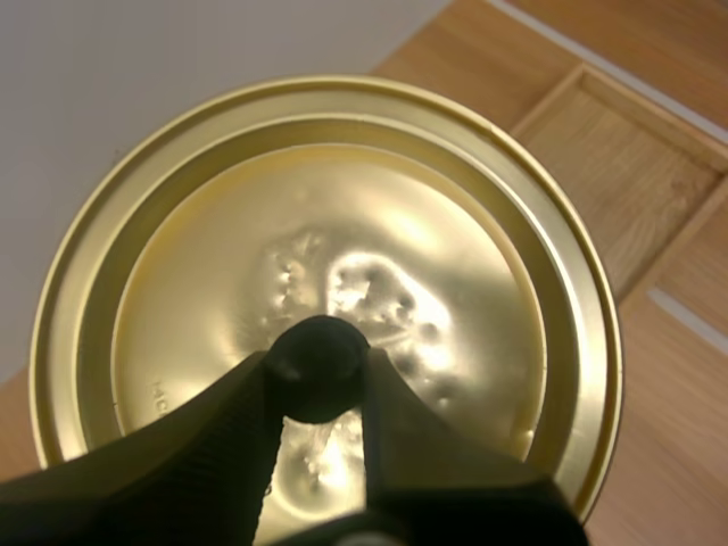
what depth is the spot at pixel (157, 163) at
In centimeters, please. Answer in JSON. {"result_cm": 14.4}
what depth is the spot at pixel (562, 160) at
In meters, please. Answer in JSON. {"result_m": 0.382}
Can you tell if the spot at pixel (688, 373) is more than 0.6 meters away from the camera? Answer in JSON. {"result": false}
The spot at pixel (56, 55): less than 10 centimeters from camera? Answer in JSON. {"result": false}
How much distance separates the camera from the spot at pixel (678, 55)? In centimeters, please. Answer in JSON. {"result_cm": 42.3}
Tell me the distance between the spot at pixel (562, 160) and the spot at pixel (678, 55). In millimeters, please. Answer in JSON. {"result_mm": 178}
